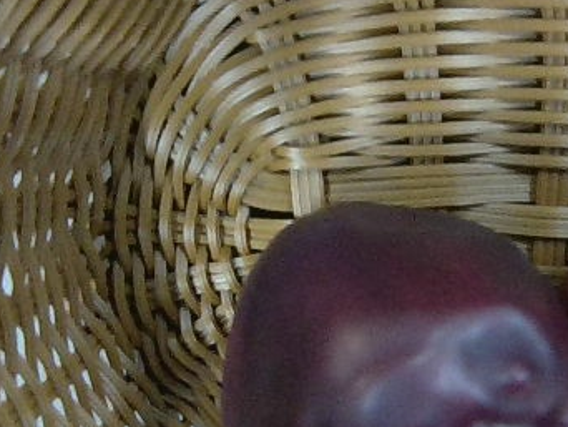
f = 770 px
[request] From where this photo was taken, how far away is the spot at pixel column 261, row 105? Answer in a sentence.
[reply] The distance between the lens and the spot at pixel column 261, row 105 is 19.7 cm.
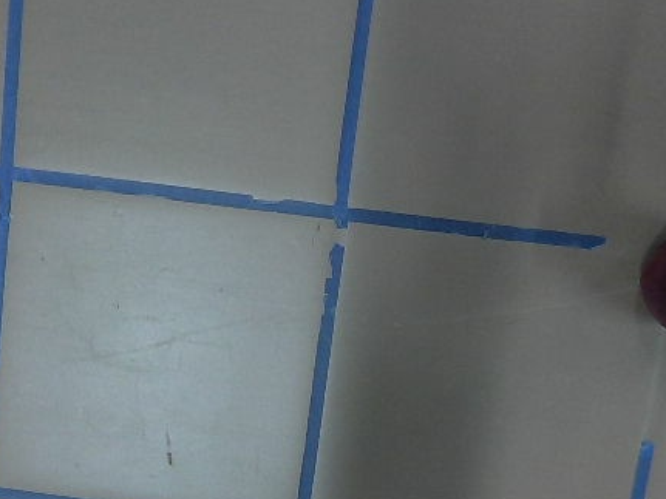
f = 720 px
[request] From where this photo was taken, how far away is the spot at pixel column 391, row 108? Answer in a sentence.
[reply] The distance between the lens and the spot at pixel column 391, row 108 is 50.1 cm.
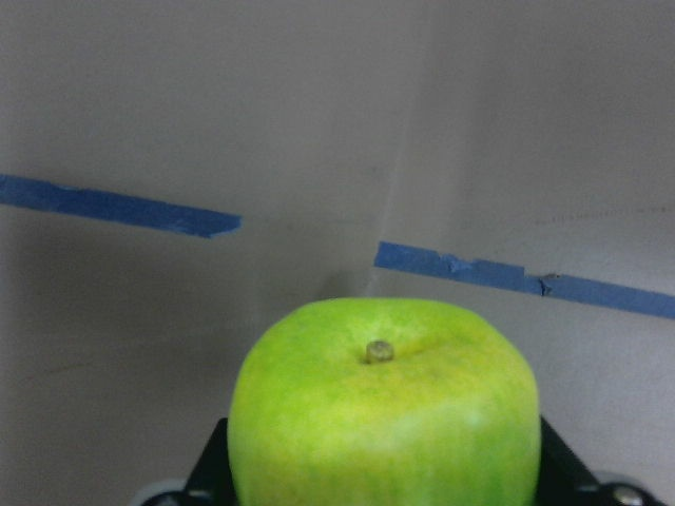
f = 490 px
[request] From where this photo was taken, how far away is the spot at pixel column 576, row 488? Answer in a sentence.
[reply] The distance between the lens and the spot at pixel column 576, row 488 is 11.1 cm.
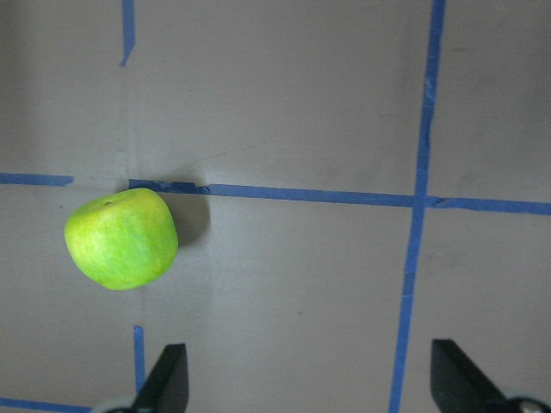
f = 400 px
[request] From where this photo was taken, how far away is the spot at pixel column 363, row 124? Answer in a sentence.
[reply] The distance between the lens and the spot at pixel column 363, row 124 is 32.4 cm.
